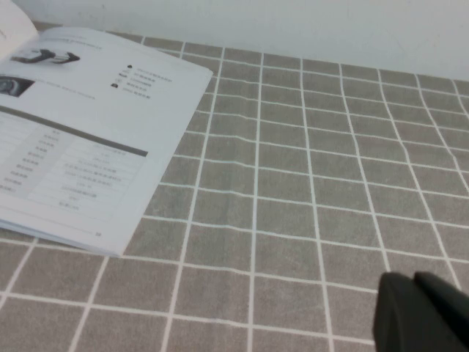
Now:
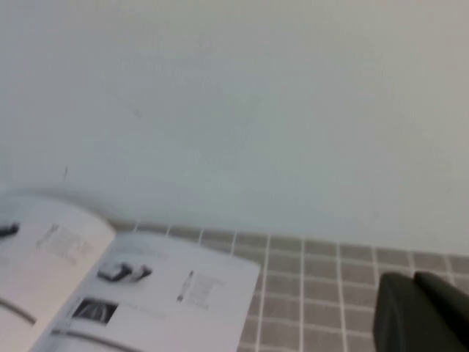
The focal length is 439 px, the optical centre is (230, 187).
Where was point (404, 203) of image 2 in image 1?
out of view
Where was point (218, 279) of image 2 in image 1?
[162, 75]
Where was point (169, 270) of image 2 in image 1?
[102, 61]
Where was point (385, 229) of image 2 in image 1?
[356, 41]
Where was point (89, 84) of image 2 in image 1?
out of view
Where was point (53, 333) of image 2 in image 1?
out of view
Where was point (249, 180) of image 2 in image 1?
out of view
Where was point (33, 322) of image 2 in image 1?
out of view
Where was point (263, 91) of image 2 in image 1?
out of view
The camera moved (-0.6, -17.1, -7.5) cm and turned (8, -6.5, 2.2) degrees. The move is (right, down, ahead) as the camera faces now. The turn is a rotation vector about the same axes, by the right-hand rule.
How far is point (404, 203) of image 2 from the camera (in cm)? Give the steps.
Match in image 1: out of view, so can't triangulate
Depth by eye: about 58.4 cm
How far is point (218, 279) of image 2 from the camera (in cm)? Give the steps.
Match in image 1: (162, 75)
Lens distortion: small
Corrected for the turn = (162, 75) rotated by (-8, 6.5, -2.2) degrees = (211, 141)
Parallax in y = 141 - 279 = -138 px
Pixels from centre = 141 - 187 = -46 px
Depth = (focal length * move down - pixels from centre * move ahead) / parallax = (439 * (-17.1) - (-46) * (-7.5)) / (-138) = (-7506.9 - 345) / (-138) = -7851.9 / (-138) = 56.9 cm
